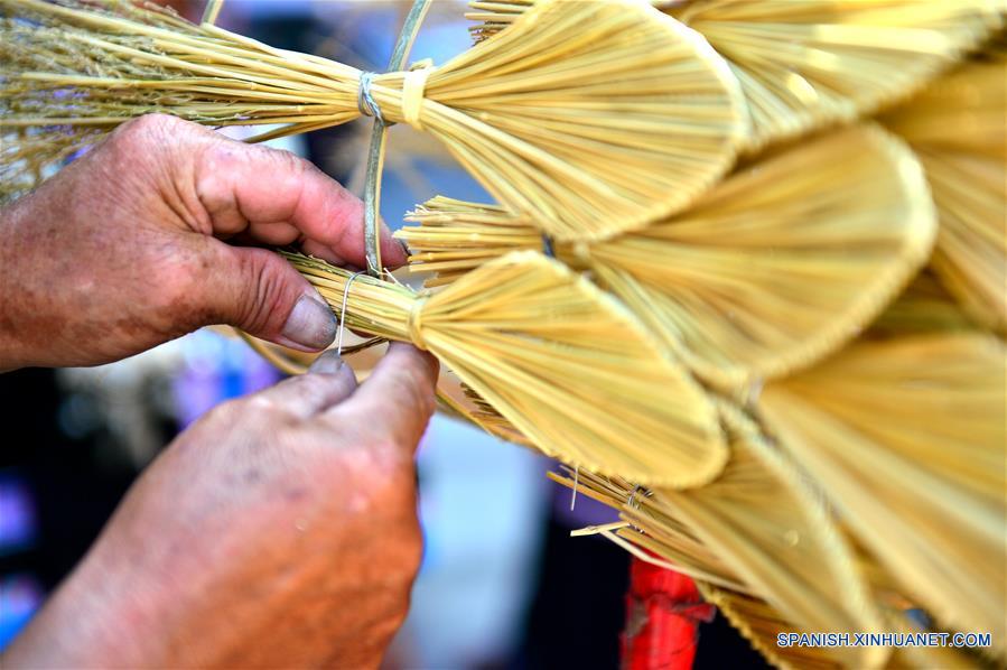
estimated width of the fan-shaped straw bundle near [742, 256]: 8.0 centimeters
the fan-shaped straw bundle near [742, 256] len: 20.0 centimeters
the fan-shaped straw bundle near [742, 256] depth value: 38.9 centimeters
